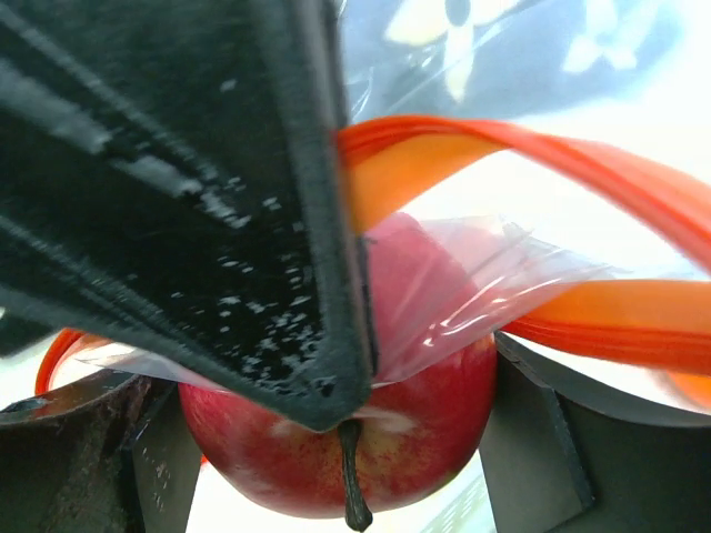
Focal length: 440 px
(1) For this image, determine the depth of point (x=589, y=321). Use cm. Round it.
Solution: Looking through the camera, point (x=589, y=321) is about 8 centimeters away.
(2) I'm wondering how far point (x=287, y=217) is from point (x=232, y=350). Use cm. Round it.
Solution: Measured in 3D, the distance from point (x=232, y=350) to point (x=287, y=217) is 2 centimeters.
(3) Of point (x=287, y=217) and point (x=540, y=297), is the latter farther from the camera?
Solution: yes
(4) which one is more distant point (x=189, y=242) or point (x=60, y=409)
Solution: Between point (x=189, y=242) and point (x=60, y=409), the object deeper in the scene is point (x=60, y=409).
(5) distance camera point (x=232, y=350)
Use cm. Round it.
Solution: The depth of point (x=232, y=350) is 6 centimeters.
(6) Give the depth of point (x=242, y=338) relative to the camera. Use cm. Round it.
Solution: Relative to the camera, point (x=242, y=338) sits at a depth of 5 centimeters.
